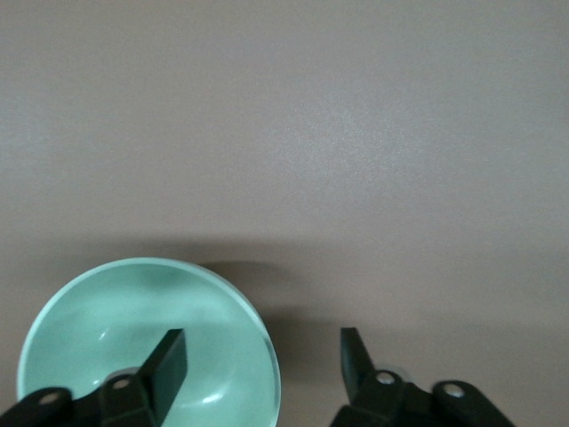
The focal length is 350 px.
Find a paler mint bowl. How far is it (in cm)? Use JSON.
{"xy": [101, 325], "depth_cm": 20.8}
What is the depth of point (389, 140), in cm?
21.6
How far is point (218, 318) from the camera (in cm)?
21.2
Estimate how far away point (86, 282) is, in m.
0.18
